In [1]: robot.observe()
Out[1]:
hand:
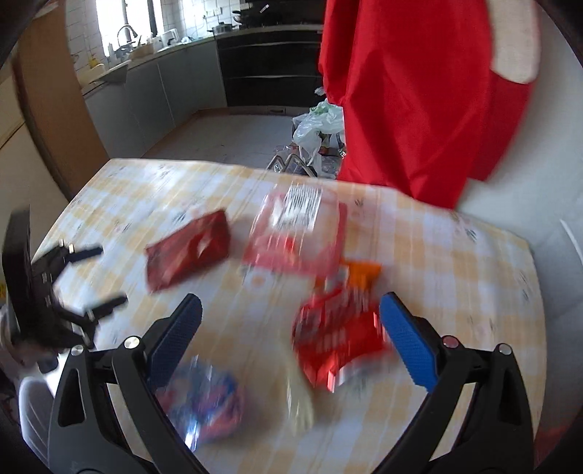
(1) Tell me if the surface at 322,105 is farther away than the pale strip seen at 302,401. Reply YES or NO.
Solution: YES
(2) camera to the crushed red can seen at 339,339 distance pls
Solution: about 0.200 metres
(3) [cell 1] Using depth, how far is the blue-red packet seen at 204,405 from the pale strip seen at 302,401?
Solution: about 0.100 metres
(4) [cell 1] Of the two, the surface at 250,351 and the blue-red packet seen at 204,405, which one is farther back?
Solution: the surface at 250,351
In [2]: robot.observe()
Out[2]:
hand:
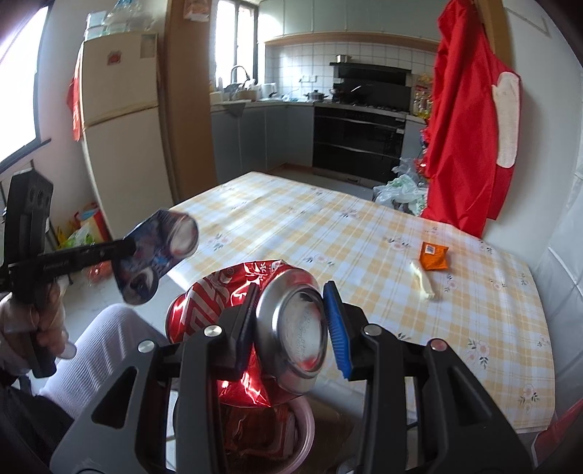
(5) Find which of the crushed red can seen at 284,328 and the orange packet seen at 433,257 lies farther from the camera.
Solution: the orange packet
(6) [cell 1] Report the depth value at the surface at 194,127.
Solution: about 1.683 metres
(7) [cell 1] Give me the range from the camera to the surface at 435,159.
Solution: about 0.268 metres
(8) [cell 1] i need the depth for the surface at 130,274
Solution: about 0.283 metres
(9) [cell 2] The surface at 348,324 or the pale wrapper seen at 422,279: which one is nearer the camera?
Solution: the surface at 348,324
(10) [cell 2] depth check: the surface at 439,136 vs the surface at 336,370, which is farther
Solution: the surface at 439,136
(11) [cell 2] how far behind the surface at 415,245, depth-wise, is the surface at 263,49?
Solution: about 1.652 metres
